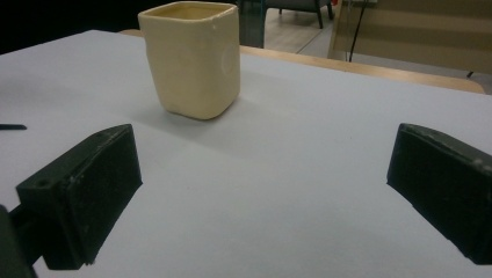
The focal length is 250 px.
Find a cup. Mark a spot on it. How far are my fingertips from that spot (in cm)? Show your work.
Where the fingertips would meet: pixel (265, 153), depth ≈ 11.2 cm
Cup: pixel (190, 29), depth ≈ 22.6 cm
Forward = object depth − fingertip depth = 22.6 − 11.2 = 11.4 cm
Right of the fingertips ≈ -5.8 cm
Down from the fingertips ≈ -10.5 cm
Total distance = √(forward² + right² + down²) = √(11.4² + (-5.8)² + (-10.5)²) = 16.5 cm
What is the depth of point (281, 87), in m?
0.365
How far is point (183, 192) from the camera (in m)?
0.213
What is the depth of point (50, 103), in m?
0.338
